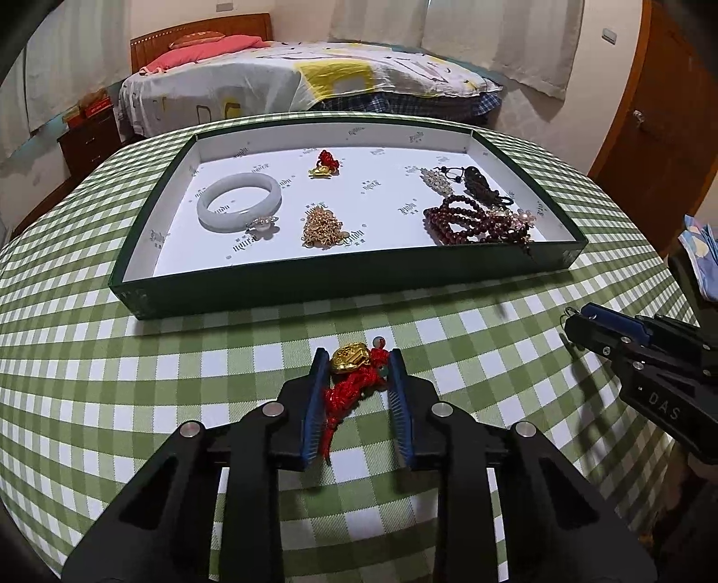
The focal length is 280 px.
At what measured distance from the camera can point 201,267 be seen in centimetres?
15.7

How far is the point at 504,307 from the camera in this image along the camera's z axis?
0.530ft

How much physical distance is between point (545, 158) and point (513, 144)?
2.90 inches

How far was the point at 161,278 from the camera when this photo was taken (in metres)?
0.11

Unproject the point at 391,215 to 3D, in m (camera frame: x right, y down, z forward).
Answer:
(0.024, -0.056, 0.204)

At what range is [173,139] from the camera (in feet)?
1.13

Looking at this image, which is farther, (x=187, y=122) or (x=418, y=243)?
(x=187, y=122)

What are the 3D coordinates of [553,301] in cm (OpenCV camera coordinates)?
(14.5, 0.9, 17.1)

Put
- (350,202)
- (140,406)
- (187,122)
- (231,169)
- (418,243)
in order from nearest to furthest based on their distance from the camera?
(140,406) < (418,243) < (350,202) < (231,169) < (187,122)

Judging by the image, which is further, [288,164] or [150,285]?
[288,164]

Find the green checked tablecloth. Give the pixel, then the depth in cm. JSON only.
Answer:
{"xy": [135, 381], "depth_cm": 10.7}

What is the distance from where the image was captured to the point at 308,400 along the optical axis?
8.2 cm

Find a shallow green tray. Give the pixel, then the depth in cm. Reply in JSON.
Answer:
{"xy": [341, 278], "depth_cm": 13.9}

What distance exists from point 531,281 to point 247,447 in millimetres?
204

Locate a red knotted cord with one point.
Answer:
[344,396]

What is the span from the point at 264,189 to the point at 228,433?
0.20 meters

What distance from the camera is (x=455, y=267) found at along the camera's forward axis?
153mm

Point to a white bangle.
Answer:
(240, 202)

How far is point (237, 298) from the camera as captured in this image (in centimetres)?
13.4

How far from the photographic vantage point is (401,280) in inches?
6.02

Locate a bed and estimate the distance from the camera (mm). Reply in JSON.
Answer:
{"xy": [314, 76], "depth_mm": 409}

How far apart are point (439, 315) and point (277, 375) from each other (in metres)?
0.09

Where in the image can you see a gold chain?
(321, 227)
